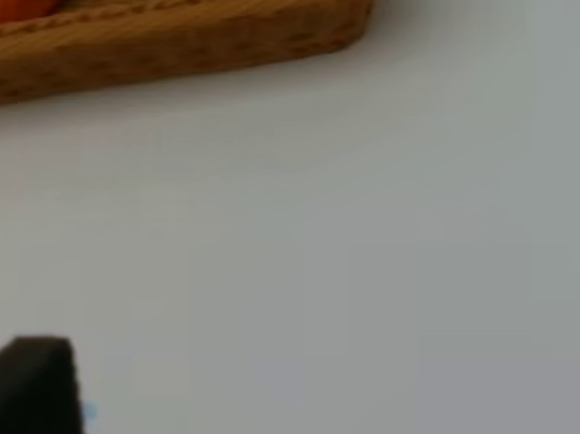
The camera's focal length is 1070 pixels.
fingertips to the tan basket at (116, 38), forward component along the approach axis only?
37.2 centimetres
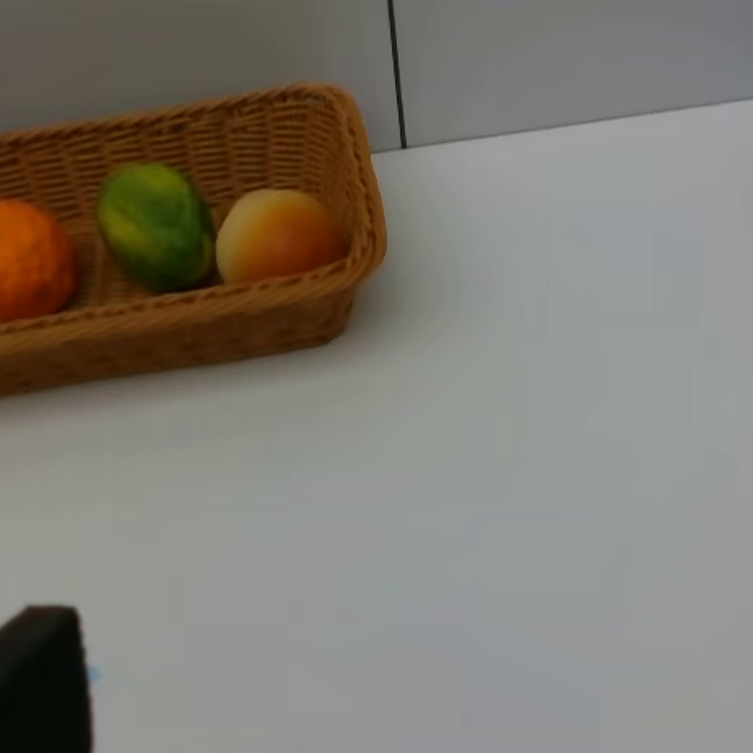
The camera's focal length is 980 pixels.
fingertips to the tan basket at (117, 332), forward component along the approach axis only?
37.1 centimetres
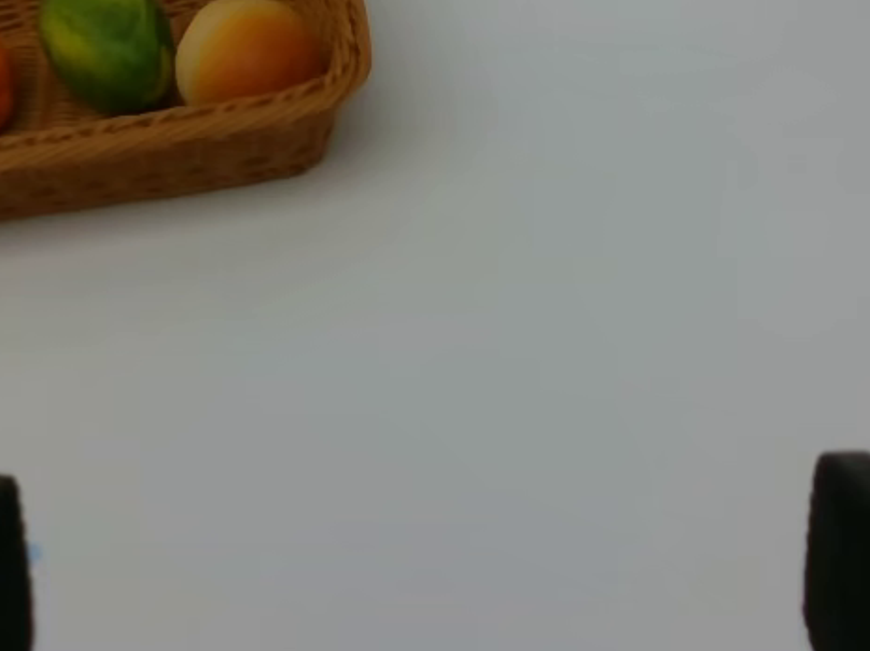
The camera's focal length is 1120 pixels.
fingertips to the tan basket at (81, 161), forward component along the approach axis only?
37.1 centimetres
